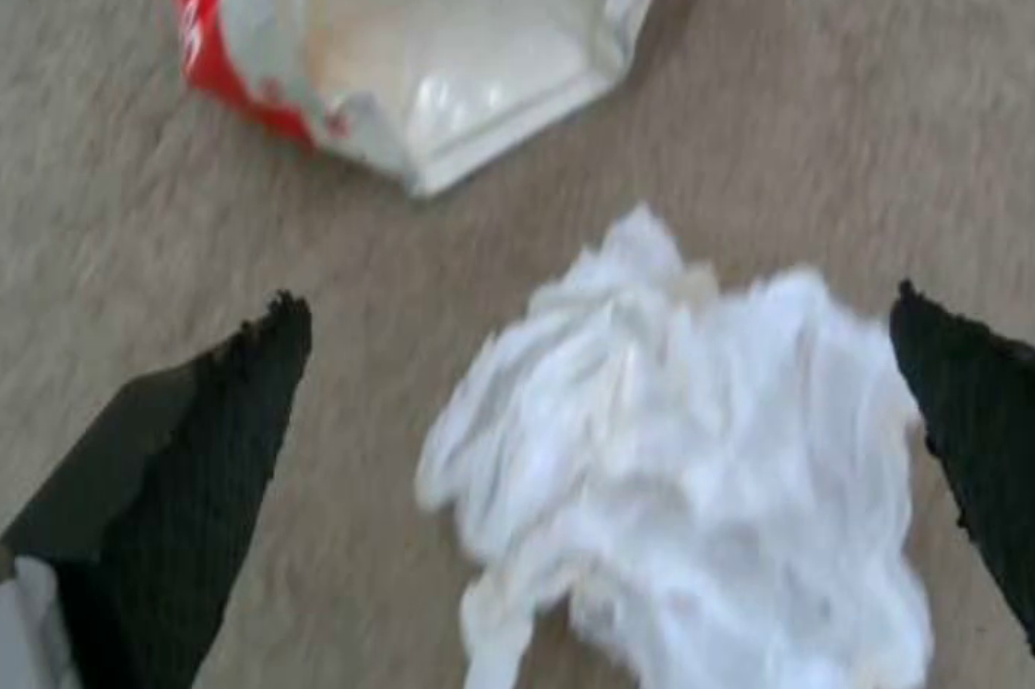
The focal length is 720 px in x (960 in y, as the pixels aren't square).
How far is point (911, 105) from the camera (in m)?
0.183
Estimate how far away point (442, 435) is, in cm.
17.4
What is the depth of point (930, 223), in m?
0.176
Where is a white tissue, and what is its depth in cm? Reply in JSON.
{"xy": [672, 455], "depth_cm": 16.1}
